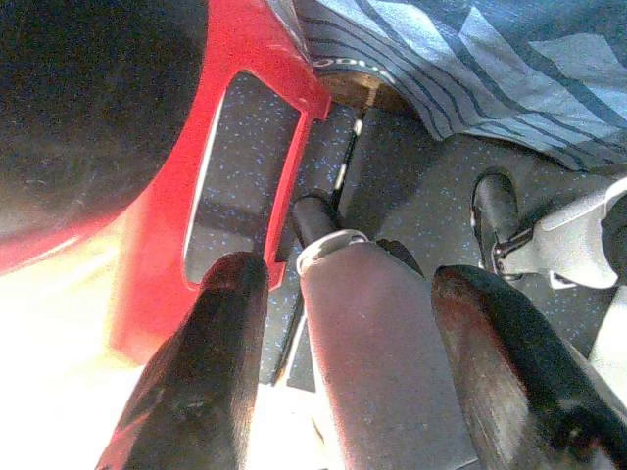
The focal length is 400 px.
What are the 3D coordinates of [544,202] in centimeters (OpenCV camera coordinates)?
(36.7, -5.4, 64.2)

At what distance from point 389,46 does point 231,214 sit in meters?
0.356

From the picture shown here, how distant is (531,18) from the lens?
0.259 metres

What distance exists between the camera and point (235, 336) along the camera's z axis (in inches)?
2.57

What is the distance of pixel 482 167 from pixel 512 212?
8.5 cm

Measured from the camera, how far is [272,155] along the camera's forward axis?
0.625m

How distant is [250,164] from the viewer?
62.8 cm

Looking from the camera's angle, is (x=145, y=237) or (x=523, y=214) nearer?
(x=145, y=237)

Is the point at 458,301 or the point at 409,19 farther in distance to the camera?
the point at 409,19

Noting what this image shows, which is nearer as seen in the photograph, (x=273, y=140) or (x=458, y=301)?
(x=458, y=301)

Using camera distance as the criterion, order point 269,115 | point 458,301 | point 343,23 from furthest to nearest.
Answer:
point 269,115 > point 343,23 > point 458,301

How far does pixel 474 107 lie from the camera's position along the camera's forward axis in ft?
1.402

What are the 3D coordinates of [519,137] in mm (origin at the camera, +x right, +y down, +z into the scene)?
(280, -135, 549)

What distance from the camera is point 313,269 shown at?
0.848 ft

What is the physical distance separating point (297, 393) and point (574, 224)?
1.607ft

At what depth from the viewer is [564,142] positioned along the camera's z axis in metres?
0.483

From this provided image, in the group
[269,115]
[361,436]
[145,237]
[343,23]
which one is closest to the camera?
[361,436]

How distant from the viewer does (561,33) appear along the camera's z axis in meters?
0.267

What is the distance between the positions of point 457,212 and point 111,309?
0.545 metres

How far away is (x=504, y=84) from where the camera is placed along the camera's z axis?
35.6 cm

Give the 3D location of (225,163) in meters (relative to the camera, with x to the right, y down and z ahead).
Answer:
(-0.143, -0.114, 0.628)

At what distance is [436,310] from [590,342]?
2.405ft

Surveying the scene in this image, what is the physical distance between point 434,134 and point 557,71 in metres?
0.292
